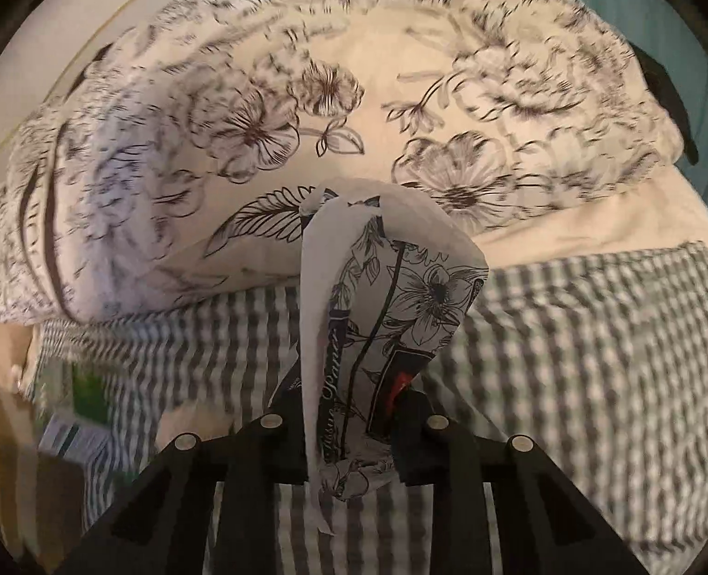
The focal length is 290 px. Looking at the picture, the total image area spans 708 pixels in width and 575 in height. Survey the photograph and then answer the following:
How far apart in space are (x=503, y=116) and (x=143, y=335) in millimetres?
379

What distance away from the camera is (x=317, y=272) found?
6.5 cm

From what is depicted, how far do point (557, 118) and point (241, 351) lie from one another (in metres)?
0.321

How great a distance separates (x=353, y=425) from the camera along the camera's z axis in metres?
0.083

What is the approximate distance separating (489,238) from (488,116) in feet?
0.313

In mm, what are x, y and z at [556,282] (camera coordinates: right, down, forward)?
(146, -4, 168)

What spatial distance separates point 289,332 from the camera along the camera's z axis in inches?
8.27

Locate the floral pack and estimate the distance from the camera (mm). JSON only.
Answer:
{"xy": [391, 317], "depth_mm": 74}

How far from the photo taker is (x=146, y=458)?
0.557 feet

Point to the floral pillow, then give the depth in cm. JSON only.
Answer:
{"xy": [446, 99], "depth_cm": 16.4}

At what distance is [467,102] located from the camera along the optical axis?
0.536 feet

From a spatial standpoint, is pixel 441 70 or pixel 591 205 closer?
pixel 441 70

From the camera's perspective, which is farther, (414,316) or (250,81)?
(250,81)

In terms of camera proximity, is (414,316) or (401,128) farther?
(401,128)

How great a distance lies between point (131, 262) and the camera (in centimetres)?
19.3

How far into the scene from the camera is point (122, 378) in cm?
21.6

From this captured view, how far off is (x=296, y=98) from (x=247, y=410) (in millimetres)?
222

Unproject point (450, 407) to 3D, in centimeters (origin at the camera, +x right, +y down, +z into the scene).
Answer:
(5.9, 7.2, 15.5)

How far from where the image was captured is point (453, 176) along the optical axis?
178mm
